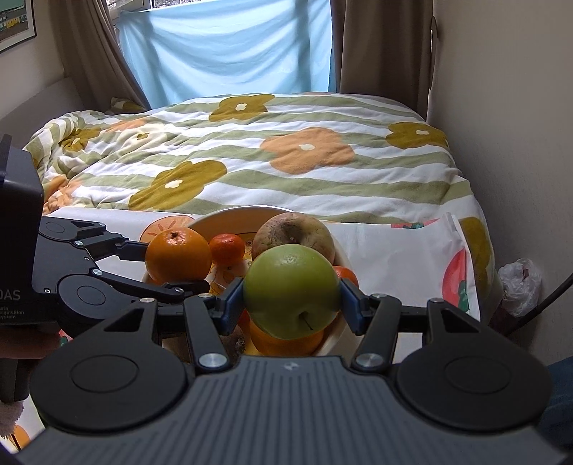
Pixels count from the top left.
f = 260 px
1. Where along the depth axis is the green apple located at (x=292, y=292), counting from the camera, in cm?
~11.8 cm.
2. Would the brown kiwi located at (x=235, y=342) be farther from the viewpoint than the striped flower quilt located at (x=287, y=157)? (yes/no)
No.
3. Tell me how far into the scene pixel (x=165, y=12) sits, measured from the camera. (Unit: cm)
~106.1 cm.
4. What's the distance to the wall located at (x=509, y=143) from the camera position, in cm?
~57.6 cm.
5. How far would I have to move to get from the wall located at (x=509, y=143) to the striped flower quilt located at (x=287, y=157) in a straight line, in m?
~0.695 m.
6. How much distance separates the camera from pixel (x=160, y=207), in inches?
~24.7 in.
